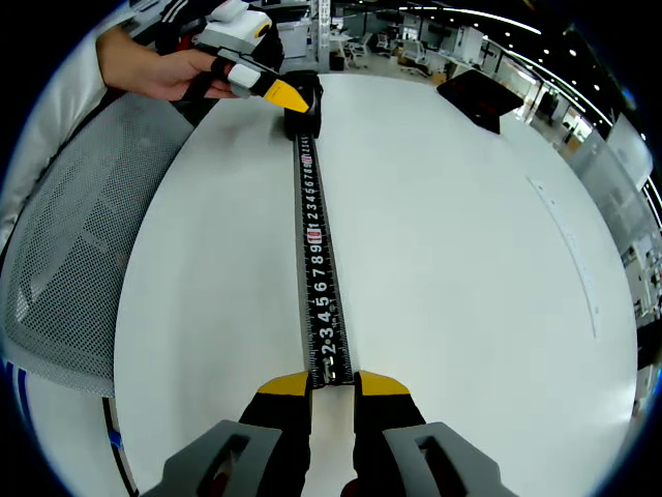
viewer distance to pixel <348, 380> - 109 mm
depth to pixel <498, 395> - 114 mm
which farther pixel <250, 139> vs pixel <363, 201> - pixel <250, 139>
